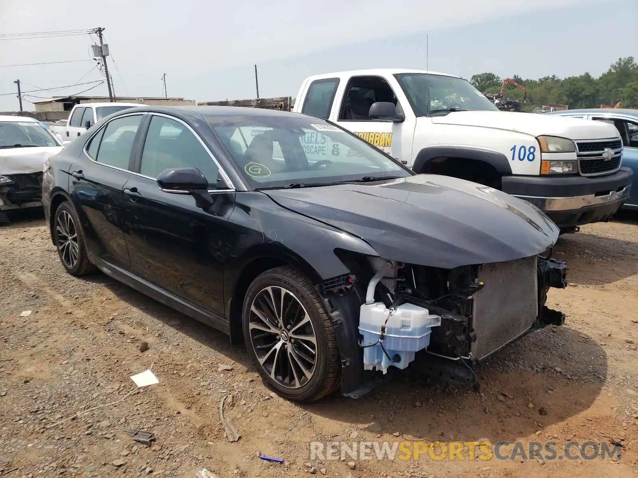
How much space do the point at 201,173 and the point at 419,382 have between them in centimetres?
194

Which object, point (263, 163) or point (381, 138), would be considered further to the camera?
point (381, 138)

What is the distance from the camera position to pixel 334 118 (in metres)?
6.70

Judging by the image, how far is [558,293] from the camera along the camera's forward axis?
4.79 m

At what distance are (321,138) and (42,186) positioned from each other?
3302 mm

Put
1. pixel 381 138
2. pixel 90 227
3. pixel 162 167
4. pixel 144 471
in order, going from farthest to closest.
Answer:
pixel 381 138, pixel 90 227, pixel 162 167, pixel 144 471

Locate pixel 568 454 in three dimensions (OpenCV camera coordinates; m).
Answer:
(1.26, 1.08, 2.58)

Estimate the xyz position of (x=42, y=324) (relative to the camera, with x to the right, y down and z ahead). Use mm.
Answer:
(-2263, 704, 4195)

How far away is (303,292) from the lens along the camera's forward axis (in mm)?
2771

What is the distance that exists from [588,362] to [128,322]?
3.50m

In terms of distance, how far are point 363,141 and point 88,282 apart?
308 centimetres

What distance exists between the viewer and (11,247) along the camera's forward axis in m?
6.70

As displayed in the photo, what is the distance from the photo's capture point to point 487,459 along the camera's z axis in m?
2.55

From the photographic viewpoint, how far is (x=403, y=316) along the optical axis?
2.56 metres

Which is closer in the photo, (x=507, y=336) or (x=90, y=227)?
(x=507, y=336)

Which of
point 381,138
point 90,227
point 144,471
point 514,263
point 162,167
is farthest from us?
point 381,138

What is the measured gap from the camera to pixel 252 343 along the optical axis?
126 inches

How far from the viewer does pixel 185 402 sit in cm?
306

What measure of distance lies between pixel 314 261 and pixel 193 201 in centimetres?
115

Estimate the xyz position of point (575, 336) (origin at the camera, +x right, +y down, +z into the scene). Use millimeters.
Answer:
(1949, 745, 3895)

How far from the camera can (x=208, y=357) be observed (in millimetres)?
3607

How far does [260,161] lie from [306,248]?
3.17 feet
